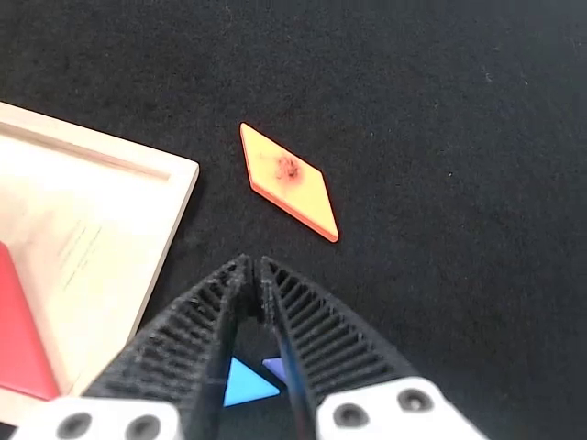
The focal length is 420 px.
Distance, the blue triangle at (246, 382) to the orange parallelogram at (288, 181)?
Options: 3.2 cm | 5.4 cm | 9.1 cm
9.1 cm
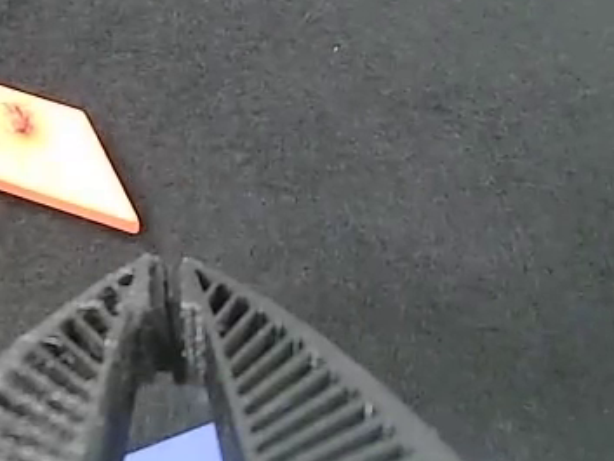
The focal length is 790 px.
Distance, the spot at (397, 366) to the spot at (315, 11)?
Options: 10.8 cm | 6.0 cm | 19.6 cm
10.8 cm
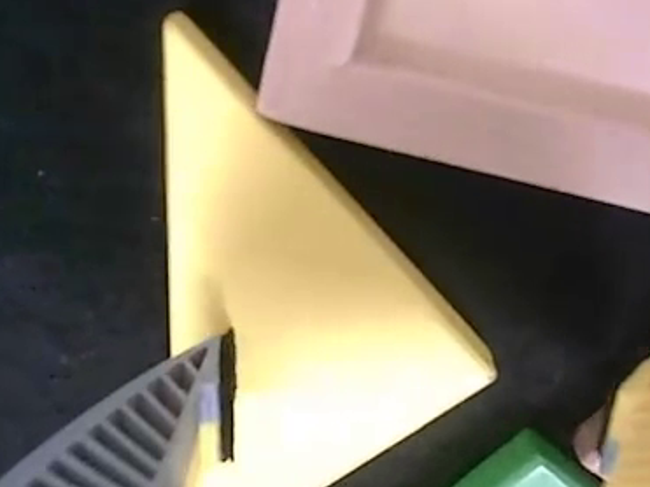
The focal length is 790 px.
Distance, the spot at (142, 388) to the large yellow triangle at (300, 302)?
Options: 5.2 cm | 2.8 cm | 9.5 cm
2.8 cm
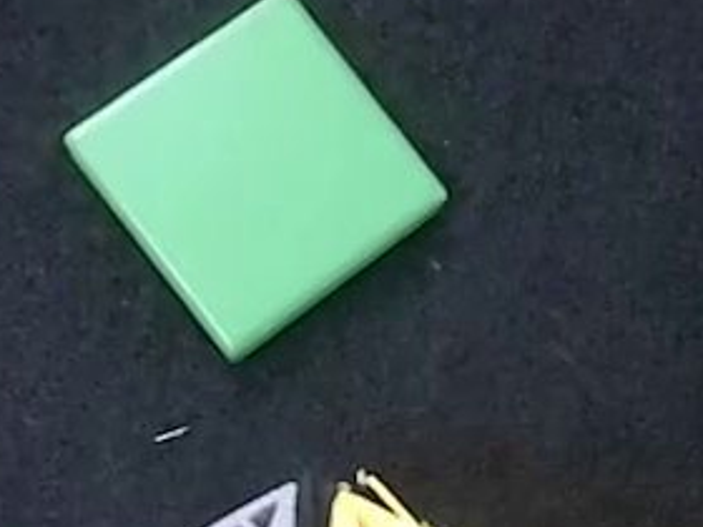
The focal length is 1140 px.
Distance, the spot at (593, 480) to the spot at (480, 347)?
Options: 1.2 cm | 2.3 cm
2.3 cm
